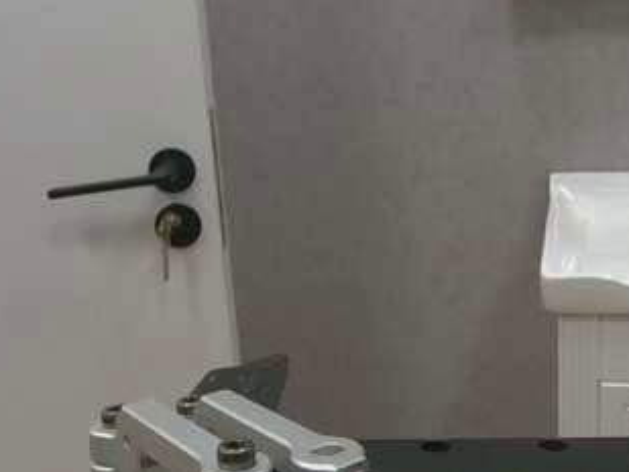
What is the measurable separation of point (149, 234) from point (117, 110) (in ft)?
0.48

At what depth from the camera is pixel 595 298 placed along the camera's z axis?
922mm

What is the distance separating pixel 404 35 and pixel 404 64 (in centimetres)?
4.9

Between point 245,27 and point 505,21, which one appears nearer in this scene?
point 505,21

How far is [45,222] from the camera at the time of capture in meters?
0.97

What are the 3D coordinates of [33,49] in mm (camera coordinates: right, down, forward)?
(-305, -206, 923)

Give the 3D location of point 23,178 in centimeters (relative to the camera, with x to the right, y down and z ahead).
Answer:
(-32.5, -6.8, 96.3)

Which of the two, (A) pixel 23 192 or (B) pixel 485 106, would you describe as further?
(B) pixel 485 106

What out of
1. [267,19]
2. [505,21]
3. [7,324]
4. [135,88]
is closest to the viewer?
[135,88]

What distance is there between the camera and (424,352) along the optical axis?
5.013 ft

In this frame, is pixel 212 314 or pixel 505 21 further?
pixel 505 21

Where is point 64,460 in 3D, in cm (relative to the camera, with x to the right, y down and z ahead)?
(-30.0, 27.3, 105.1)

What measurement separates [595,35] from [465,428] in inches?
30.61

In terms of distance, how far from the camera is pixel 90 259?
38.48 inches

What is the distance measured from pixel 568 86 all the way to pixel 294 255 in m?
0.60

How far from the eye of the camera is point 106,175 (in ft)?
3.12

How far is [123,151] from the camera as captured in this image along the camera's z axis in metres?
0.94

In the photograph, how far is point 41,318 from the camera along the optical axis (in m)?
1.00

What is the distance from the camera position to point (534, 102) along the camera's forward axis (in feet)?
4.37

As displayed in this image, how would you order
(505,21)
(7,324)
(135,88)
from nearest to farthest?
(135,88) → (7,324) → (505,21)

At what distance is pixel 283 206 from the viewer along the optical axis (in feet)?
5.01

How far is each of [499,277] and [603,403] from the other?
0.49 m

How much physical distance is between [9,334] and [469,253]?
30.38 inches
